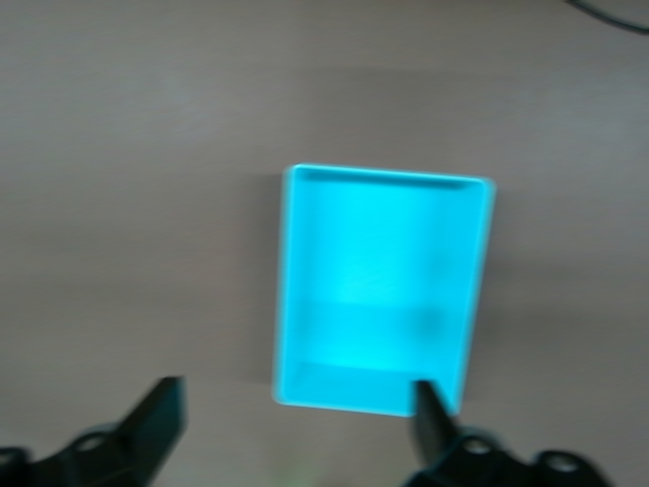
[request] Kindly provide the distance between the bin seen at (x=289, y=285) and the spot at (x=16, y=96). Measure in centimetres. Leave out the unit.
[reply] 46.0
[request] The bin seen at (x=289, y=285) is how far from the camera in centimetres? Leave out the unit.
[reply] 50.9
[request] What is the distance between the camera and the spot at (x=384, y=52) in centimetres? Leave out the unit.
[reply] 49.2
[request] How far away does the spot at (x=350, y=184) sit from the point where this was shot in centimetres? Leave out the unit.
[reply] 53.2
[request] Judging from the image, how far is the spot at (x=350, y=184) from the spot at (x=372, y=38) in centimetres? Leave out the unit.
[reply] 18.4
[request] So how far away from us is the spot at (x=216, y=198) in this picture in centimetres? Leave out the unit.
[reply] 54.5
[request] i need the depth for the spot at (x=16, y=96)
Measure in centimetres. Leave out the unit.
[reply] 53.7
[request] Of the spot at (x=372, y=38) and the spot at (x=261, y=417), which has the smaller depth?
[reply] spot at (x=372, y=38)
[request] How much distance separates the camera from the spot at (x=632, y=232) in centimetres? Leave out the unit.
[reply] 51.4
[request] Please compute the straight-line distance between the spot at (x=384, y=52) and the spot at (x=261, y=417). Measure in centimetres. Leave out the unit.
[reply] 55.6
